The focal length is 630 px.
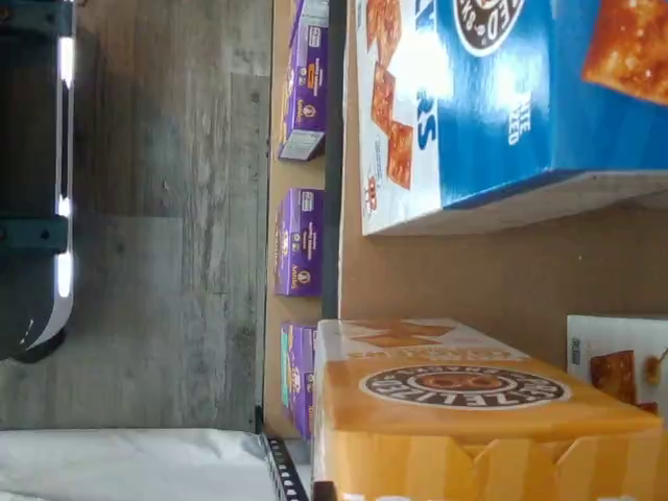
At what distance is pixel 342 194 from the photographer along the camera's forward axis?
36.4 cm

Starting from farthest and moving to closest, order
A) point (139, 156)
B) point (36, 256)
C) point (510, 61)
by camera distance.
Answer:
point (139, 156) → point (36, 256) → point (510, 61)

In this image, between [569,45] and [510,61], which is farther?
[510,61]

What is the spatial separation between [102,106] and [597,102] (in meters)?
1.009

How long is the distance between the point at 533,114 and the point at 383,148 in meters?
0.145

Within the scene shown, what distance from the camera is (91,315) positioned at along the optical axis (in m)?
1.007

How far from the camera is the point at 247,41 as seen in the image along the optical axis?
42.42 inches

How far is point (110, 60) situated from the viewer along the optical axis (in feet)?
3.389

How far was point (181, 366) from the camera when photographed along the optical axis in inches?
40.58

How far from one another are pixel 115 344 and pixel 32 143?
1.352ft

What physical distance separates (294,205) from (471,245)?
1.522 feet

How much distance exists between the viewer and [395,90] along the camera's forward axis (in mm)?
280

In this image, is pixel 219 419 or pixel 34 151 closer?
pixel 34 151

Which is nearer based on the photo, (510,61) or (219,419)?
(510,61)

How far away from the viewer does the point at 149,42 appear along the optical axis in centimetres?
104.7

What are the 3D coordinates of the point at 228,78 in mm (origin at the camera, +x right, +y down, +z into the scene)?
(-194, -309, 1068)

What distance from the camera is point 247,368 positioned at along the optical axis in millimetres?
1051

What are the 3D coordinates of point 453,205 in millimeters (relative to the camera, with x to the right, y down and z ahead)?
(38, -20, 216)

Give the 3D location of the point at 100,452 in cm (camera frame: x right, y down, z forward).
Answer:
(-36.7, 28.8, 96.0)

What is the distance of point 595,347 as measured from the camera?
344 millimetres

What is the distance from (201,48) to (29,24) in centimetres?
41.9

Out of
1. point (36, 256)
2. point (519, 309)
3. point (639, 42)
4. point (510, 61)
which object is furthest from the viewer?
point (36, 256)

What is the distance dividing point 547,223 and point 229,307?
74.9cm
